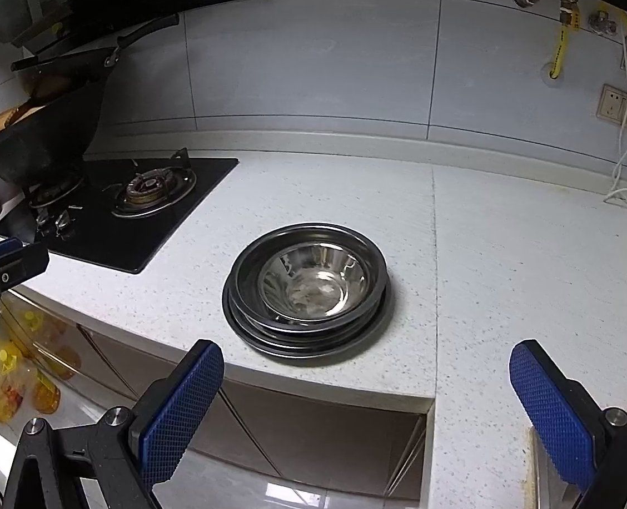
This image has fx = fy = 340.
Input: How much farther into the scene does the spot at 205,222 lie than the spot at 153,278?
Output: 10.1 cm
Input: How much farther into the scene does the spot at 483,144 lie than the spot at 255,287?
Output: 26.4 cm
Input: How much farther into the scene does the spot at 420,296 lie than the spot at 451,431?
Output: 13.7 cm
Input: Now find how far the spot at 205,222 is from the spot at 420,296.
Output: 37.2 cm
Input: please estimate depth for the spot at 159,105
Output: 79.5 cm
